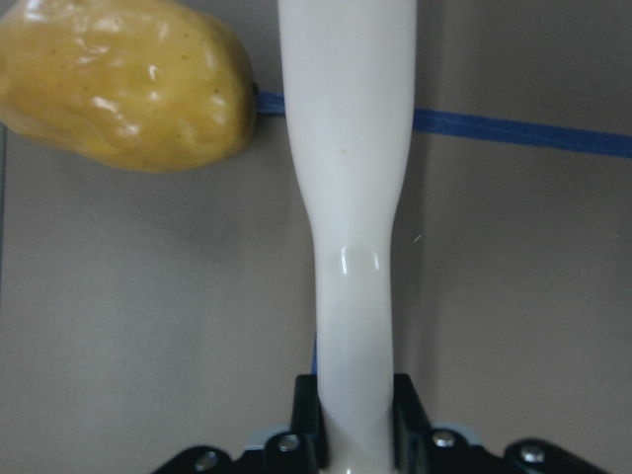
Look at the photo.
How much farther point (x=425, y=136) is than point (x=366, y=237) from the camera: 73 mm.
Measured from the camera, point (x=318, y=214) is 131 mm away.
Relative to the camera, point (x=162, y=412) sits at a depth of 205 mm.
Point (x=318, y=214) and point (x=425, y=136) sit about 92 mm from each other.
